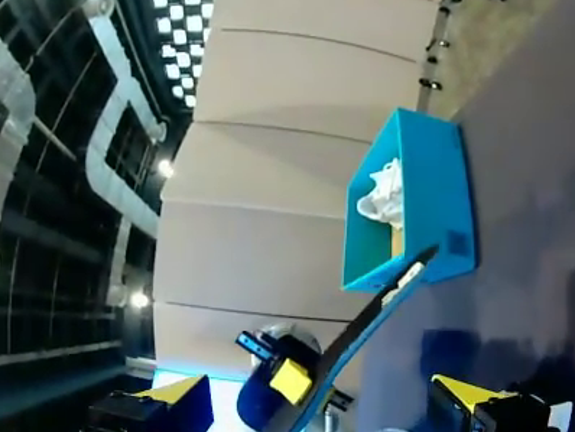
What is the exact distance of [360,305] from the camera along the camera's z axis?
1.940 metres

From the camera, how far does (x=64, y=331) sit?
372.0cm

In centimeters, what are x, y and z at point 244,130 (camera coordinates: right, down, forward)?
(-33.8, -67.1, 230.6)

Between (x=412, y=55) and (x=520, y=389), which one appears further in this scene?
(x=412, y=55)

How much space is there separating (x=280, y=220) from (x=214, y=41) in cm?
158.4

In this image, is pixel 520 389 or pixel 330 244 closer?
pixel 520 389

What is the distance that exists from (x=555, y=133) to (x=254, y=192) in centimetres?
179.9

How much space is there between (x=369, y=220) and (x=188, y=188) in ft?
4.756

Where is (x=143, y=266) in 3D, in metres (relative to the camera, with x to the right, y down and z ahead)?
(-2.919, 0.902, 5.605)

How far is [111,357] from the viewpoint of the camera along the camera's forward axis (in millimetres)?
4768

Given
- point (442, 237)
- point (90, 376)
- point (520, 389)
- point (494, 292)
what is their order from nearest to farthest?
point (520, 389) → point (494, 292) → point (442, 237) → point (90, 376)

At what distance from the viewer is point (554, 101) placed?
275 millimetres

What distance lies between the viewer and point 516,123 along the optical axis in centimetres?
36.0

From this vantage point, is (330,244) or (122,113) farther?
(122,113)

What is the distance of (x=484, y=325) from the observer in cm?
37.4

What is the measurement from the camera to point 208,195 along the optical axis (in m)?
1.943

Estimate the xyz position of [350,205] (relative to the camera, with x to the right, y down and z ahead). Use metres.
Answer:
(0.175, -0.030, 0.843)

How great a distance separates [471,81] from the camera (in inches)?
63.76

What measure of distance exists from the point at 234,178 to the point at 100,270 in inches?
165.01

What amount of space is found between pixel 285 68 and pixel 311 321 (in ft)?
6.235

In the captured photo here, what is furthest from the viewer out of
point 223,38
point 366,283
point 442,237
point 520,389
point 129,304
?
point 129,304

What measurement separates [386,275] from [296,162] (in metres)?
1.708

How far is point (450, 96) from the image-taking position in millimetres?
1911
